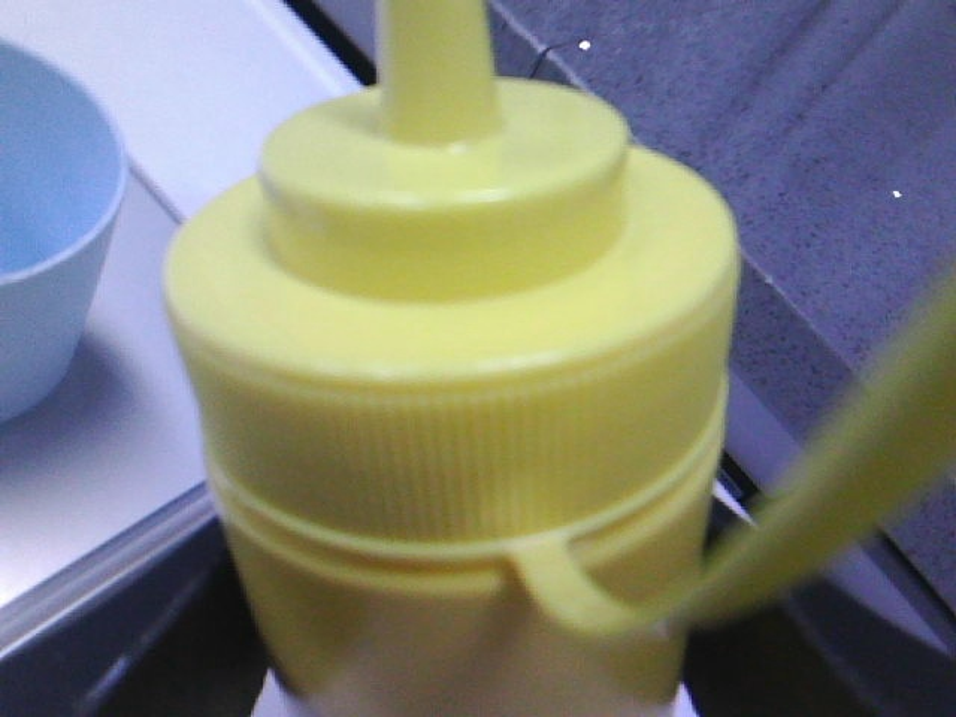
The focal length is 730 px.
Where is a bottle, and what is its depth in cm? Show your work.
Pixel: (453, 320)
Edge pixels: (185, 358), (726, 358)
Span in the image = 726 - 185 = 541 px
Real span ≈ 5.2 cm
Distance from the camera = focal length · real span / span in the image = 730 · 5.2 / 541 = 7.0 cm
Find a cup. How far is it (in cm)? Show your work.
Pixel: (61, 150)
Edge pixels: (63, 72), (63, 375)
Span in the image = 375 - 72 = 303 px
Real span ≈ 8.0 cm
Distance from the camera = focal length · real span / span in the image = 730 · 8.0 / 303 = 19.3 cm
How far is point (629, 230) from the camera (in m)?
0.076
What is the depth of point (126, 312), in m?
0.237
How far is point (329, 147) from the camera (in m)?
0.073
